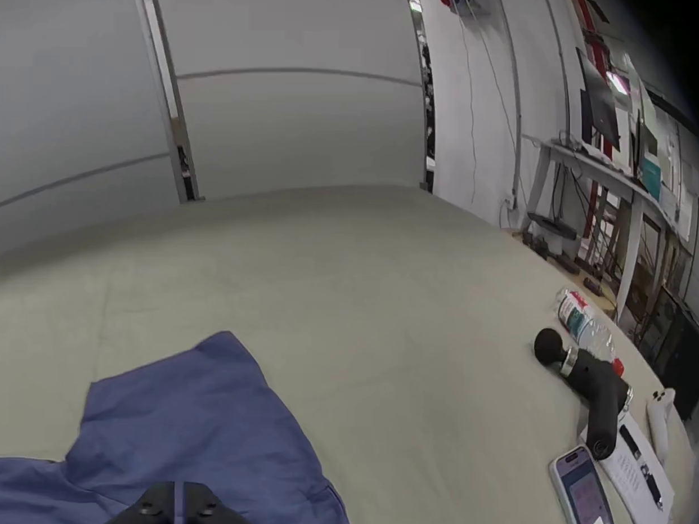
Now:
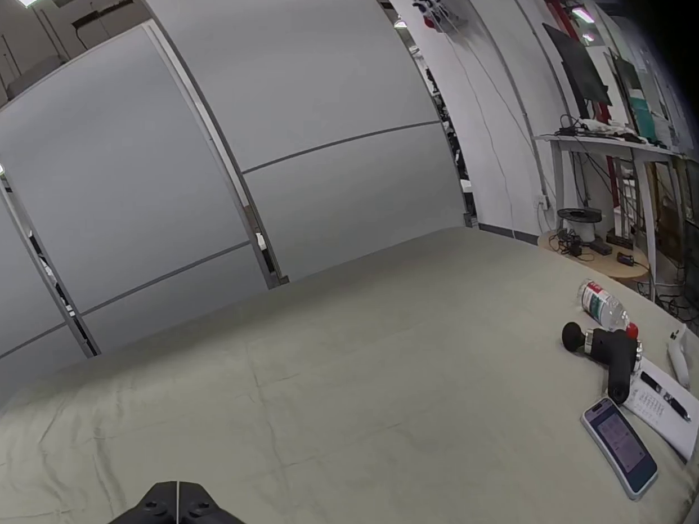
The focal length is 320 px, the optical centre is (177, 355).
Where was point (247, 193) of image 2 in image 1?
[178, 103]
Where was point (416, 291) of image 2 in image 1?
[347, 235]
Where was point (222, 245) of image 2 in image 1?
[136, 154]
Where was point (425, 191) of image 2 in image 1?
[383, 148]
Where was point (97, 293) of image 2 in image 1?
out of view
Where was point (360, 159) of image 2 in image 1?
[318, 94]
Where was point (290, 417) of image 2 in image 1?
[127, 368]
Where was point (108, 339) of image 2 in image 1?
out of view
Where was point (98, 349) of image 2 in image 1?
out of view
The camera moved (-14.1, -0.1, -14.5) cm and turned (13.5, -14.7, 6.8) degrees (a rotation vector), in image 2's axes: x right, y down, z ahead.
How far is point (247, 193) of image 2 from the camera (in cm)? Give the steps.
Match in image 1: (178, 103)
Lens distortion: too large to triangulate
Depth by eye ~ 129.6 cm
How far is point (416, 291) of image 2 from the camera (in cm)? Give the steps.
Match in image 1: (347, 235)
Lens distortion: too large to triangulate
Depth by eye ~ 62.4 cm
